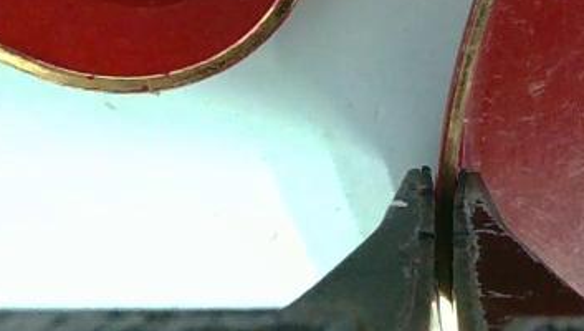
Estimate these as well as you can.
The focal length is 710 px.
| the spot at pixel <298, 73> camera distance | 6 inches. |
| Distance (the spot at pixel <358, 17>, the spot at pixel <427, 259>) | 2 inches. |
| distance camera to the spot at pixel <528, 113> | 5 inches. |
